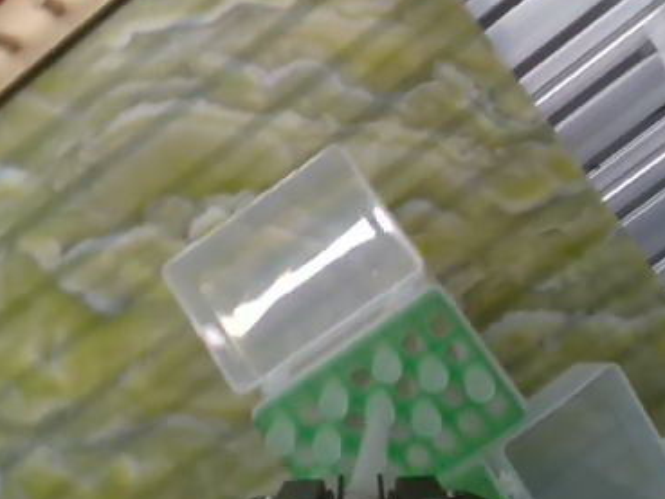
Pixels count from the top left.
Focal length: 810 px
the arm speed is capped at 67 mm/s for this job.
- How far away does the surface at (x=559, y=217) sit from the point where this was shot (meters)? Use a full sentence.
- From the viewpoint of this photo, the surface at (x=559, y=217) is 0.544m away.
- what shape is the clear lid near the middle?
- it's a rectangle with rounded corners.
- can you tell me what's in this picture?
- a green rack with some pale tips in it and an open clear lid sits on a yellow-green marbled surface, with ridged silvery metal off to one side.
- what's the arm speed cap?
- 67 mm/s
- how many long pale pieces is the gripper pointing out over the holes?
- there's just one.
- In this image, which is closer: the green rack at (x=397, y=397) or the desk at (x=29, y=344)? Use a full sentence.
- Of the green rack at (x=397, y=397) and the desk at (x=29, y=344), the shallower in depth is the green rack.
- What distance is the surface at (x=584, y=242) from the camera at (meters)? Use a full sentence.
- Relative to the camera, the surface at (x=584, y=242) sits at a depth of 0.545m.
